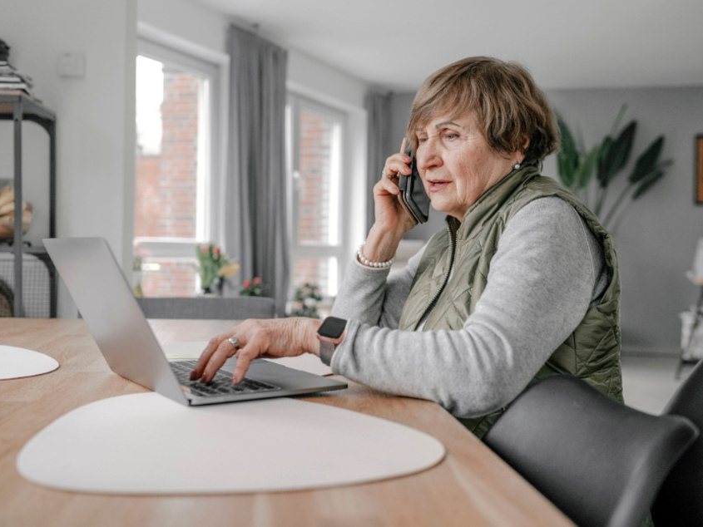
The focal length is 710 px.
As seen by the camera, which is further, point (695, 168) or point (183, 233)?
point (695, 168)

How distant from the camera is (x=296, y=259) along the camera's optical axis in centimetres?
652

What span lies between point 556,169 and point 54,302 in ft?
18.5

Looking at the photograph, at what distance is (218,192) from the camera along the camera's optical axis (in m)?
5.20

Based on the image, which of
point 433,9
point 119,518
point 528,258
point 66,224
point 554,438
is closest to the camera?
point 119,518

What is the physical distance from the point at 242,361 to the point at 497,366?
330 millimetres

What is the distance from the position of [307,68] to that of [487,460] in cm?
575

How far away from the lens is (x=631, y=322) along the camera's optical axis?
285 inches

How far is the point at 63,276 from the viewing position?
1.07m

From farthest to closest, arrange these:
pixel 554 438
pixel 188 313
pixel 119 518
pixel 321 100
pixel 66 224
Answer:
pixel 321 100
pixel 66 224
pixel 188 313
pixel 554 438
pixel 119 518

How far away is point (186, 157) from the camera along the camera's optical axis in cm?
508

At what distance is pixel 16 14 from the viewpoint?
278cm

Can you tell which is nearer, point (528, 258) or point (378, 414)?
point (378, 414)

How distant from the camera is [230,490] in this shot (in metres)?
0.55

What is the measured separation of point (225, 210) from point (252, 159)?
1.56 ft

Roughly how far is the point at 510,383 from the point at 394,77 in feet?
20.5

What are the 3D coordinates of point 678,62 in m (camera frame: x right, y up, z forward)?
(2.86, 1.76, 6.16)

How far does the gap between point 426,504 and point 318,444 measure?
0.53 ft

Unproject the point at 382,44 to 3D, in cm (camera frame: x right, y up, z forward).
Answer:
(25, 175, 564)

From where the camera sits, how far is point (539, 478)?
2.55 feet

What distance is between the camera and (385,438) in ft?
2.31

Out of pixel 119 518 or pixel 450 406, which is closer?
pixel 119 518

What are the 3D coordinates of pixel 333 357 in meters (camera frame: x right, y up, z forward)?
(-0.02, -0.13, 0.94)
